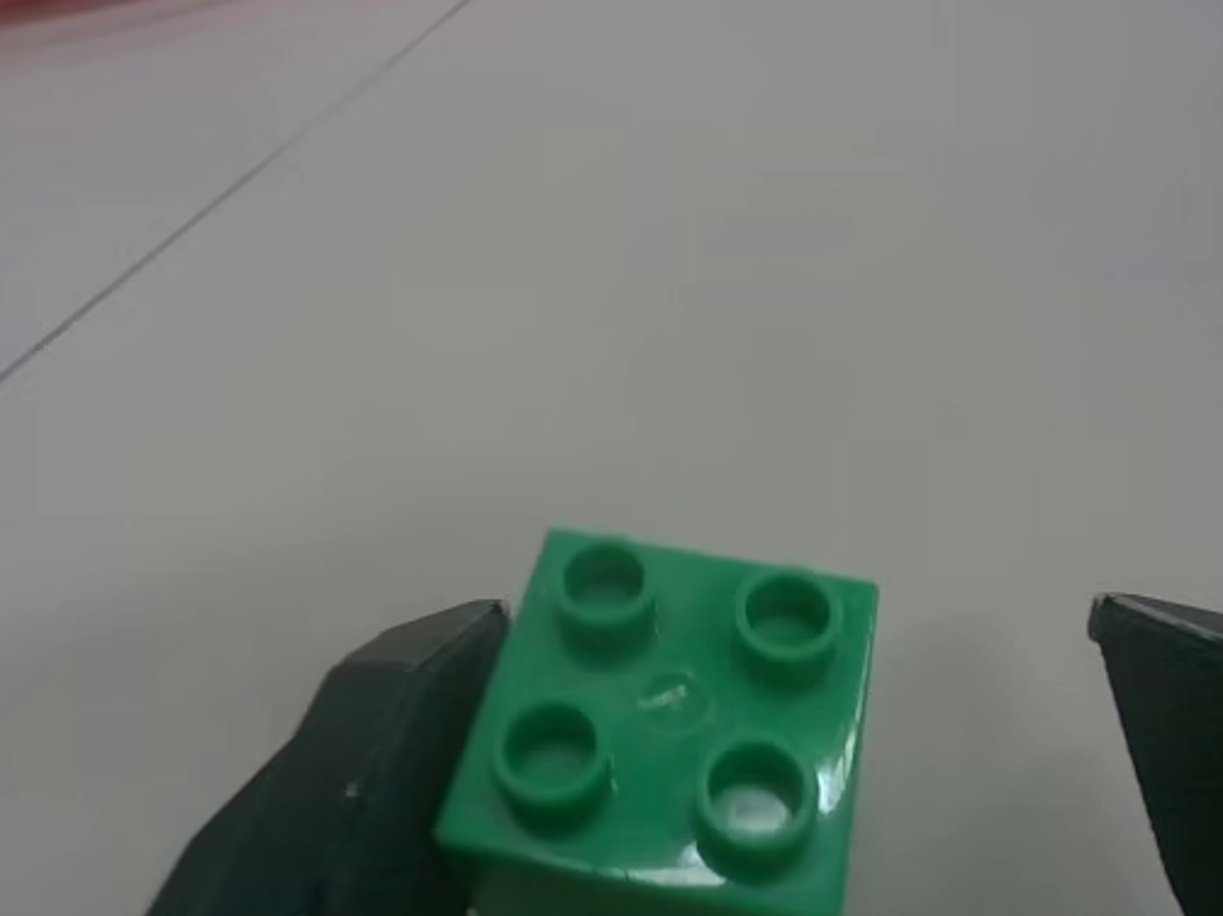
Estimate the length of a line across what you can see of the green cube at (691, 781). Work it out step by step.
Real size ~ 3.2 cm
Endpoints: (484, 701), (848, 842)
Apparent size = sqrt((848 - 484)**2 + (842 - 701)**2) = 390 px
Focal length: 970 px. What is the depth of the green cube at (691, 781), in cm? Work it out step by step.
Depth = focal length * real size / apparent size = 970 * 3.2 / 390 = 8.0 cm
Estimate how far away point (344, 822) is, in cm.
6.1
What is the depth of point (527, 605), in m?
0.086
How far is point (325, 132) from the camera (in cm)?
19.1
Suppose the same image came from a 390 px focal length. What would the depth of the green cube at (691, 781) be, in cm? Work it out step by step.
Depth = focal length * real size / apparent size = 390 * 3.2 / 390 = 3.2 cm
